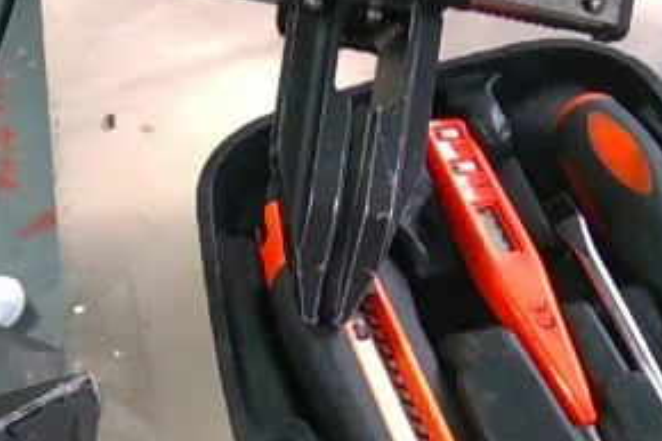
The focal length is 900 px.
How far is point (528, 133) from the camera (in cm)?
25.5
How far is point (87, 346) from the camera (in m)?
0.248
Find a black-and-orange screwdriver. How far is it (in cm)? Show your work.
Pixel: (496, 245)
Edges: (505, 323), (556, 298)
Apparent span = √((556 - 505)² + (323 - 298)²) = 57 px
True span ≈ 1.4 cm
Distance from the camera = focal length · true span / apparent span = 900 · 1.4 / 57 = 22.1 cm
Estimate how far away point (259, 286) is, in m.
0.225
